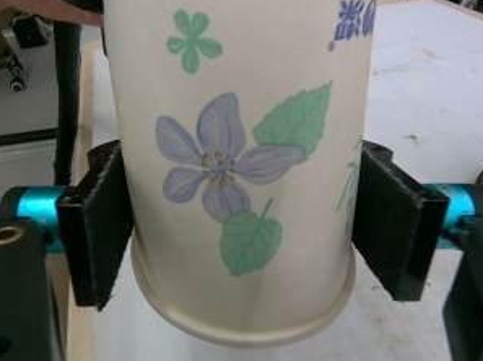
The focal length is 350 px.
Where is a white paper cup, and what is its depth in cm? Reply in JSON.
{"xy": [239, 62], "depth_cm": 6.5}
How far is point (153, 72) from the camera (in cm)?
7.0
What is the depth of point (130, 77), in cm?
7.5
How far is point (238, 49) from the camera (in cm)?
6.4
